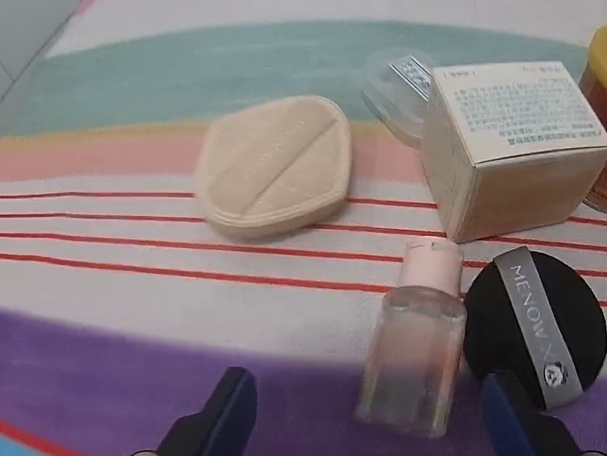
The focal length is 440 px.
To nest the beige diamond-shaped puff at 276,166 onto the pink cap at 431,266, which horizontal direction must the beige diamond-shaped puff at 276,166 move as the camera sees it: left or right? right
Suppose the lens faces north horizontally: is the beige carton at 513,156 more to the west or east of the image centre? east
